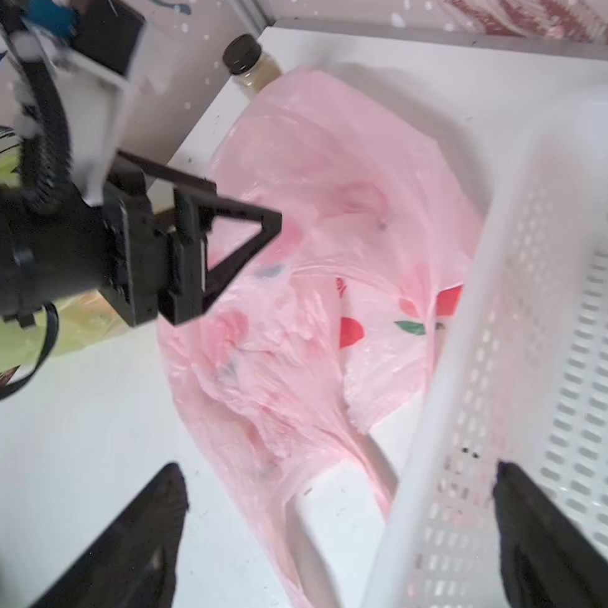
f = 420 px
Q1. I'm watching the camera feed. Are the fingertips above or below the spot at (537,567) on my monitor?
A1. above

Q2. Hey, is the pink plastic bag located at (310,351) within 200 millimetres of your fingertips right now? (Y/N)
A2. N

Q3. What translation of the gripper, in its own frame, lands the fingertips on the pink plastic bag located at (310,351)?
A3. left by 24 millimetres, down by 156 millimetres, forward by 229 millimetres

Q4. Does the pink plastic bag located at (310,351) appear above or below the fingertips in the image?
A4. above

